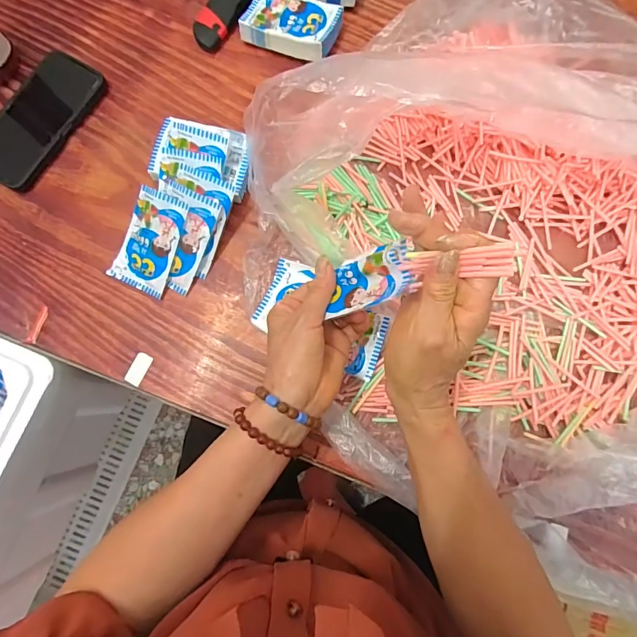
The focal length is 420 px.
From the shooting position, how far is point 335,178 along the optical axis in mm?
454

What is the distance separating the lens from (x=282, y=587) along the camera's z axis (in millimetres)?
305

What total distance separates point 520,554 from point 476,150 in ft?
1.267

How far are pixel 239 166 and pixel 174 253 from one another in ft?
0.378

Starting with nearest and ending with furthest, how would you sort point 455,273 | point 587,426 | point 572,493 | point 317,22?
point 455,273
point 572,493
point 587,426
point 317,22

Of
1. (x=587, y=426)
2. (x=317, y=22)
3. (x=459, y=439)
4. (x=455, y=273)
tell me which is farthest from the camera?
(x=317, y=22)

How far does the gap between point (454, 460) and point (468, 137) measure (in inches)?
13.35

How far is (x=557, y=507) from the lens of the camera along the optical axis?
36.2 cm

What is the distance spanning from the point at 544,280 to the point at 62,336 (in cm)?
50.6

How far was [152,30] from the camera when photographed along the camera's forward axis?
499mm

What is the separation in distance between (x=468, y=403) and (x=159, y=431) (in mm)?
874

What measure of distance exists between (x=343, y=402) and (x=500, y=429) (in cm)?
15.3

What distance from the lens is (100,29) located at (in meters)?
0.499

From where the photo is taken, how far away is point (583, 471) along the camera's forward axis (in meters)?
0.362

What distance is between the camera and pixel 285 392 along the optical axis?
31.5 centimetres

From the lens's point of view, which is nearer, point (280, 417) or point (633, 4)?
point (280, 417)

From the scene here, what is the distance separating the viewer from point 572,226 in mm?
443

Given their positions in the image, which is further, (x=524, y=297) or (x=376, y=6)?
(x=376, y=6)

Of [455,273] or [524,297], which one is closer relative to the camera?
[455,273]

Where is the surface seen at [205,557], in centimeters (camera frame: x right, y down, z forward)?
(-8.5, 17.9, 31.9)

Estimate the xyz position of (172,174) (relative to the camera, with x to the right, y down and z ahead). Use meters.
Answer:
(-0.153, -0.151, 0.431)

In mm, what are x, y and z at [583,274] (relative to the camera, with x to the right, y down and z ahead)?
(279, -46, 437)

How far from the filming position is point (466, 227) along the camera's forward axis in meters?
0.454
